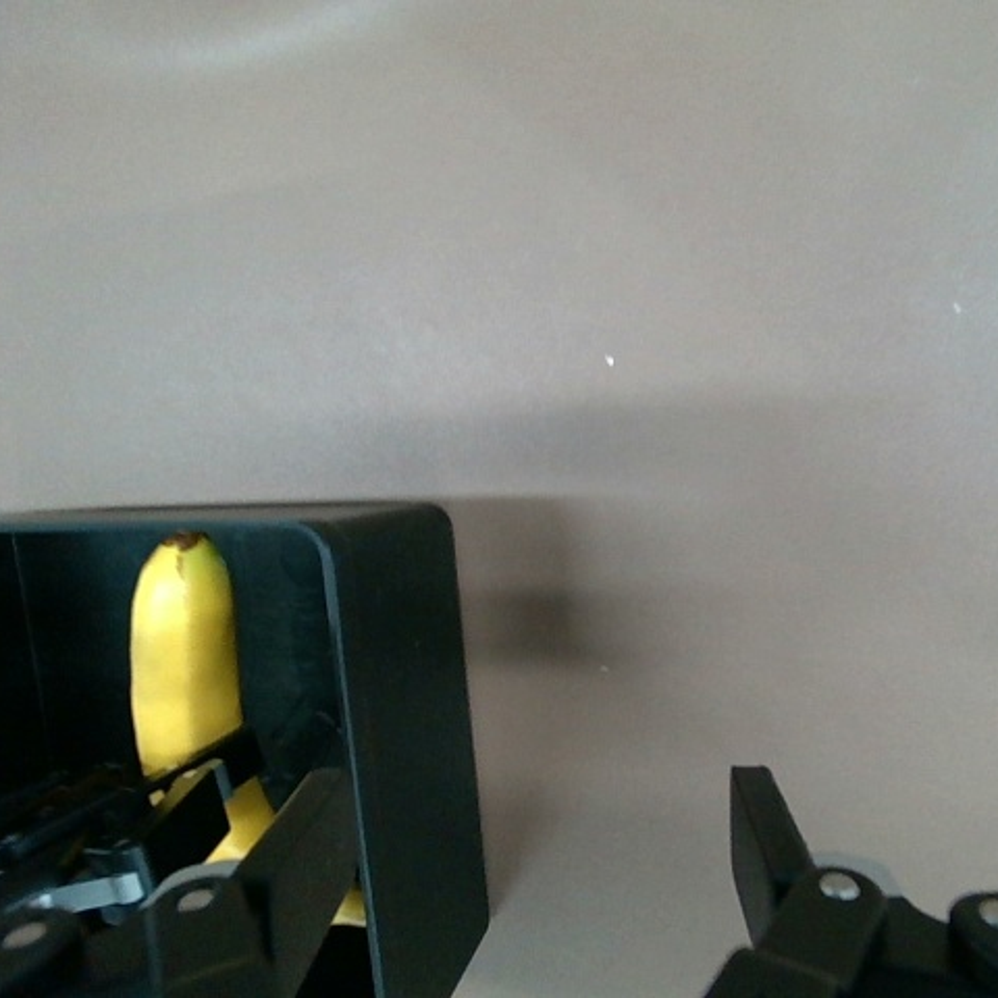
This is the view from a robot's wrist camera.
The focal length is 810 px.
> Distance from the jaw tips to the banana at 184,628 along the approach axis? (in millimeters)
The banana at 184,628: 171 millimeters.
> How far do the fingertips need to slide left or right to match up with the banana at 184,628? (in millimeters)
Roughly 158 millimeters left.
